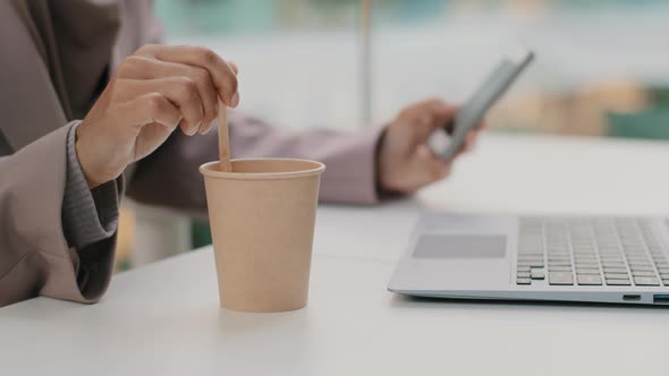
Tell which is farther away: the smartphone or the kraft paper cup at 263,231.
=> the smartphone
At what distance from the camera does the point at 61,308 appear, in millimeters? No need to be exact.
=> around 977 mm
Estimate the true distance between the point at 285,191 and the kraft paper cup at 263,231. [millimeters] No need to be exact.
=> around 30 mm
Distance from camera to the wooden stirrer stick: does it exceed 400 mm? True or false?
=> true
If you measured from the camera, would the point at 506,287 or the point at 340,176 be closer?
=> the point at 506,287
dist the cup rim at 262,174 to the wooden stirrer stick at 223,138, in millimeters? No need to be exact.
=> around 54 mm
